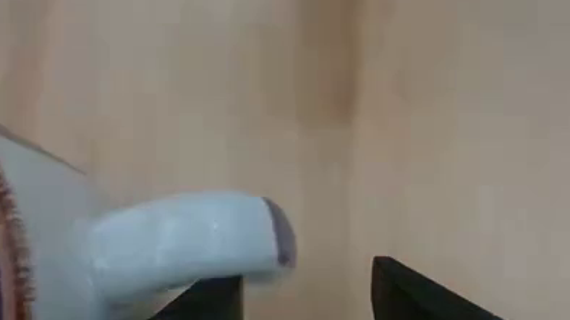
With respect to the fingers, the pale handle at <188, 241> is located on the left.
